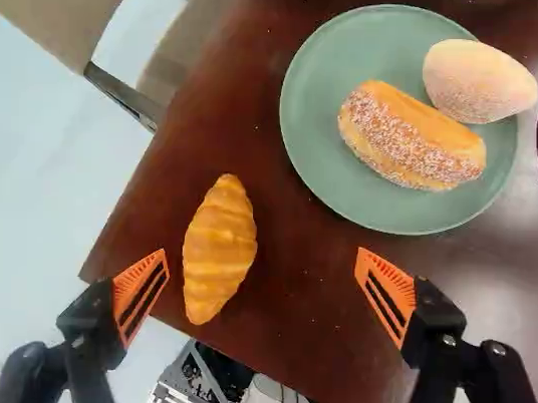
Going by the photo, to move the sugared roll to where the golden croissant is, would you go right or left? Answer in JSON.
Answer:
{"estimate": "left"}
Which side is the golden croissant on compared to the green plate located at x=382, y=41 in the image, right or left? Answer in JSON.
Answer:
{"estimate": "left"}
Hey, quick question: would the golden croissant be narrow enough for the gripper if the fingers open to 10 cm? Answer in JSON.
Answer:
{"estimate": true}
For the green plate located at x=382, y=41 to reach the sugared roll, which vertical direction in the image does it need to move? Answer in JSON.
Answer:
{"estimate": "down"}
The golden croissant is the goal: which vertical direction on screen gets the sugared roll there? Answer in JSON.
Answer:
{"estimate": "down"}
